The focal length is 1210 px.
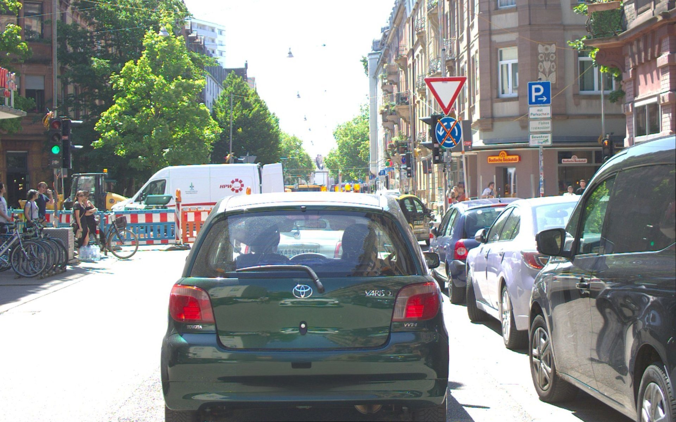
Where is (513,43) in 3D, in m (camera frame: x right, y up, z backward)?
(7.16, 6.52, -48.54)

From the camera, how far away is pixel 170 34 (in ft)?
199

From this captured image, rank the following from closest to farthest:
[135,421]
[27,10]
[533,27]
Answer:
[135,421] < [533,27] < [27,10]

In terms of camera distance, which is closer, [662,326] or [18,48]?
[662,326]

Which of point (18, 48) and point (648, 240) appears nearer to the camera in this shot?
point (648, 240)

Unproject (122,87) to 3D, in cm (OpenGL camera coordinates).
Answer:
(-1114, 622, -6292)

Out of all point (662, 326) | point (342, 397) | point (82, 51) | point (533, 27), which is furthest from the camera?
point (82, 51)

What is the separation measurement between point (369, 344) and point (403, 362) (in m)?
0.22

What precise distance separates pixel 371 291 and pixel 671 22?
673 inches

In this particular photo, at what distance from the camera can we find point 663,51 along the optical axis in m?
22.8

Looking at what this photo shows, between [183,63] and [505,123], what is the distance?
596 inches

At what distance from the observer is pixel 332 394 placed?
21.3ft

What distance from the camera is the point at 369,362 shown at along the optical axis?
6.49 metres

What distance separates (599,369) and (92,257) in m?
22.3

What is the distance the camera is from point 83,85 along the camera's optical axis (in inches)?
2283

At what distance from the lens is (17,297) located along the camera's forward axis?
19431 millimetres

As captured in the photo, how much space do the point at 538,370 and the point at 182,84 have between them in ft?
153

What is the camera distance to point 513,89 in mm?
49170

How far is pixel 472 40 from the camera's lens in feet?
184

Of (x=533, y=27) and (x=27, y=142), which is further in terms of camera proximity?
(x=27, y=142)

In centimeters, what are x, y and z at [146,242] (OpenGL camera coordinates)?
(-527, -98, -3368)

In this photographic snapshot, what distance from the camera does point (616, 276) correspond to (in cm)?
652

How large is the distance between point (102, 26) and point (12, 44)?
55.4 feet
